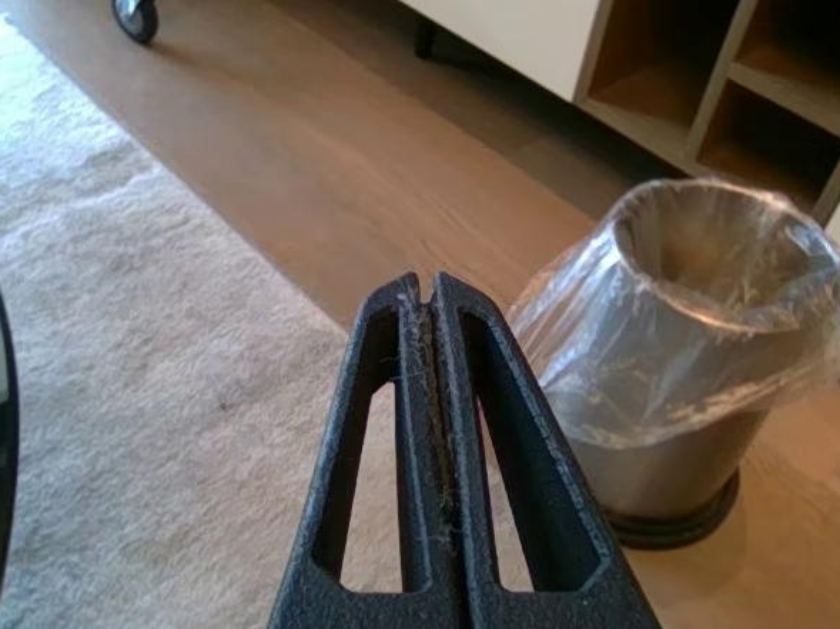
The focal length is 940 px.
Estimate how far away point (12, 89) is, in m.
1.440
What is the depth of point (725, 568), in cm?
93.1
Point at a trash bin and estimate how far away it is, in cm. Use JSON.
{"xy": [688, 357], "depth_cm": 73.7}
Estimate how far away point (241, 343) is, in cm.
110.6
